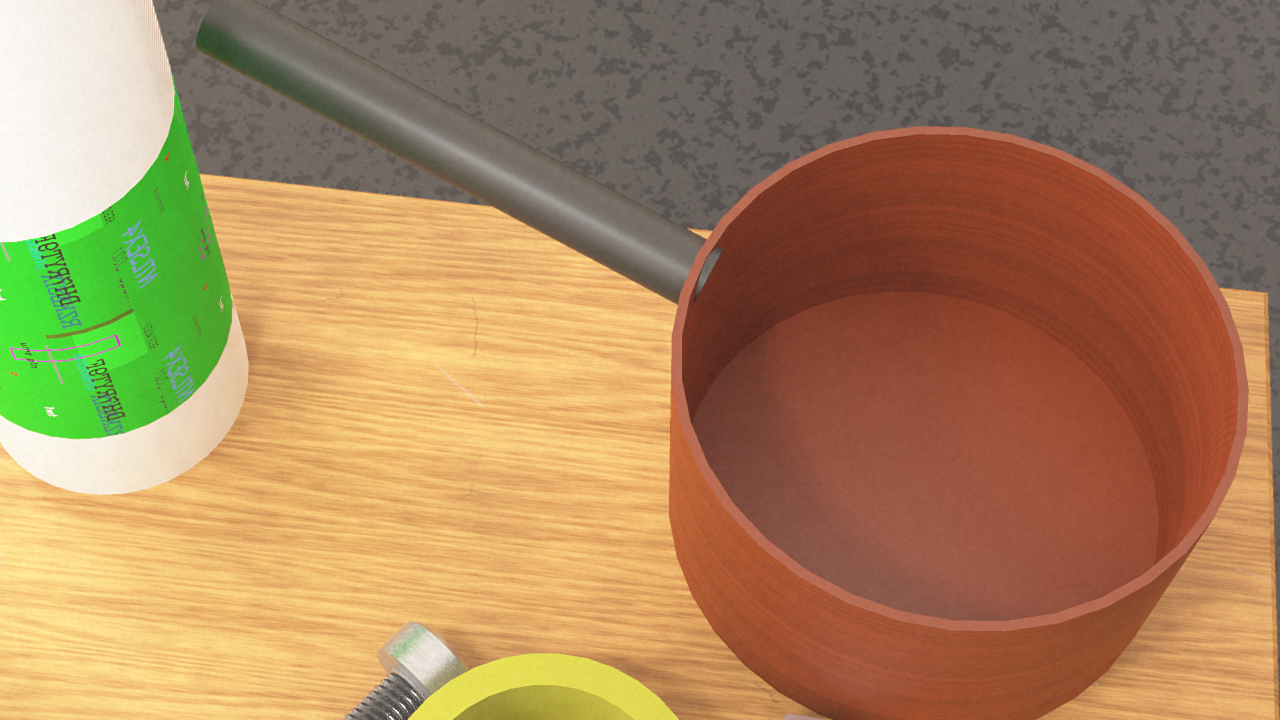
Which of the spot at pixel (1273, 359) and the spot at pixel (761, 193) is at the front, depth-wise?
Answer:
spot at pixel (761, 193)
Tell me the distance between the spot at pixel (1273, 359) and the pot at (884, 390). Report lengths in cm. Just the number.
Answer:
92.8
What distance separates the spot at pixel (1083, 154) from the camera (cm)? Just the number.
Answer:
167.5
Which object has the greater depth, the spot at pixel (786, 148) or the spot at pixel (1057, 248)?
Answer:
spot at pixel (786, 148)
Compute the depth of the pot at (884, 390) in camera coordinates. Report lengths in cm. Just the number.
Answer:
74.2
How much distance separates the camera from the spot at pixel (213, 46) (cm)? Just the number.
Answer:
66.7
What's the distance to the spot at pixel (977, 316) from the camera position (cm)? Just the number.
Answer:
75.7
